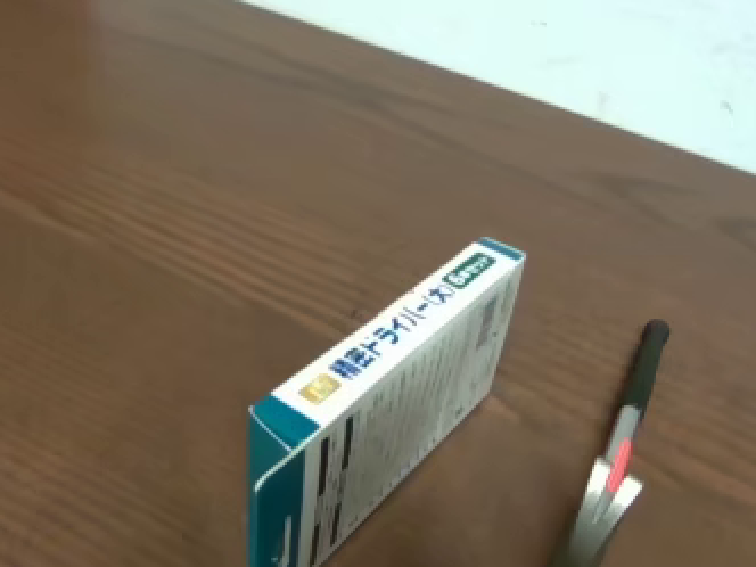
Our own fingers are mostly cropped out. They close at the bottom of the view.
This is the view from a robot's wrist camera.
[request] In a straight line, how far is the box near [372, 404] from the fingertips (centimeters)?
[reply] 13.5 cm, roughly.
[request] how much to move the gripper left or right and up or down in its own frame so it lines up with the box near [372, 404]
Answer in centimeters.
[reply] You'd move 1.0 cm to the left and 6.2 cm down.
